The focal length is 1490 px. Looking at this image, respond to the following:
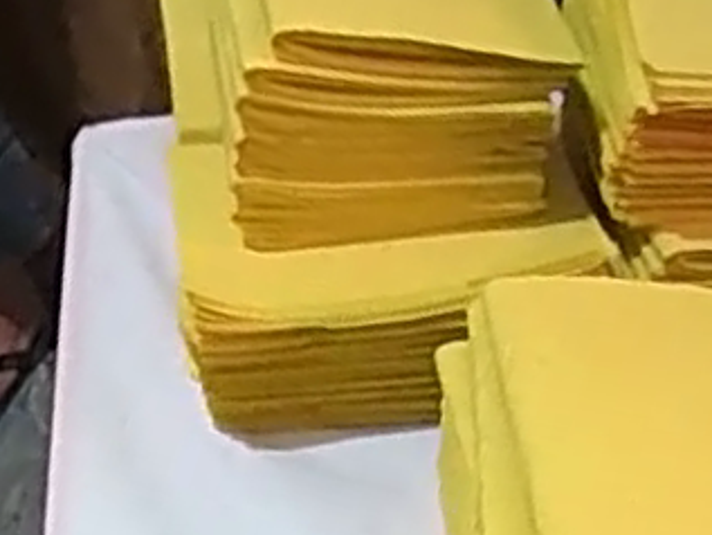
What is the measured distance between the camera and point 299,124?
55.8cm

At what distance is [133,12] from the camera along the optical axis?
79.07 inches

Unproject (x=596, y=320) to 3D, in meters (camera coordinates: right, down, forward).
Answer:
(0.083, 0.018, 0.512)

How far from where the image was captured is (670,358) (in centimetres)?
51.2

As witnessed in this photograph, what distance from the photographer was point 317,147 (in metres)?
0.565

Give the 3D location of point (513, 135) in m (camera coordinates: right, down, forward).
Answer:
(0.060, -0.050, 0.572)

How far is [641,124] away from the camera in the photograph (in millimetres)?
540

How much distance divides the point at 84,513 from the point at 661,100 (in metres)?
0.267

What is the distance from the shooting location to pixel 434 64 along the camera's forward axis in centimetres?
54.9

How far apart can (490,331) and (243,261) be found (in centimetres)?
13.2

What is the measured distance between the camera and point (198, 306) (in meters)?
0.552

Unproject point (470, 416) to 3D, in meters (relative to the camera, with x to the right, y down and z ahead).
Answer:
(0.038, 0.049, 0.488)

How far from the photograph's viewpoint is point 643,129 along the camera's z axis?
543 mm

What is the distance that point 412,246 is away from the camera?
596 mm

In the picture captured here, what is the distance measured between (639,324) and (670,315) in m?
0.014
